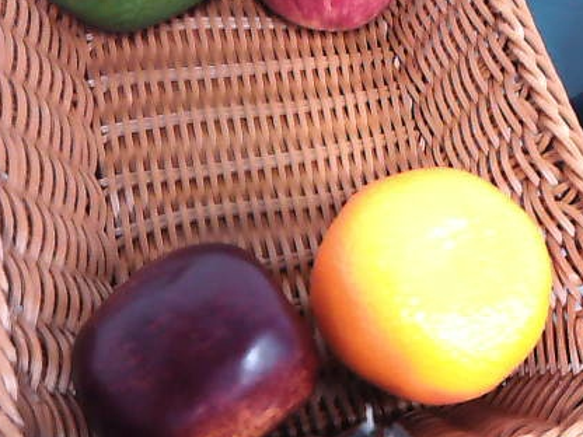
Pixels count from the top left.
<question>If a person described the dark red fruit at pixel (194, 360) as being to the left of the orange fruit at pixel (430, 279) here, did they make an error?</question>
<answer>No.</answer>
<question>To guide a person at the camera from the dark red fruit at pixel (194, 360) to the orange fruit at pixel (430, 279), do I say go left or right?</question>
<answer>Right.</answer>
<question>When handing tools across in bottom-to-top image order, which of the dark red fruit at pixel (194, 360) or the orange fruit at pixel (430, 279) passes over last?</question>
<answer>The orange fruit.</answer>
